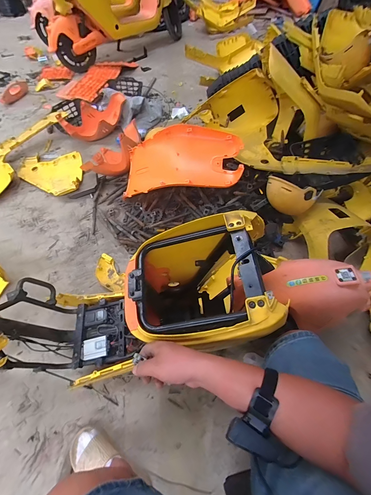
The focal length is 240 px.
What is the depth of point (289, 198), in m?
1.076
